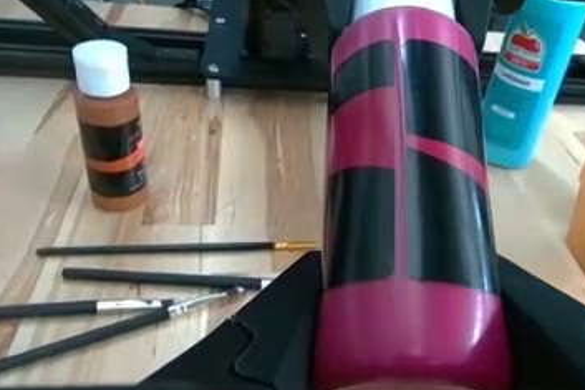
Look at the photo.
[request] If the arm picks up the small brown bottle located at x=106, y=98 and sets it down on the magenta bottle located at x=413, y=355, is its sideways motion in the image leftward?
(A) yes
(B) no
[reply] B
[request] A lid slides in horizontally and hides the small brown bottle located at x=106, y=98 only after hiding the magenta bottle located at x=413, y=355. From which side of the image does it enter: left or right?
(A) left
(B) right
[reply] B
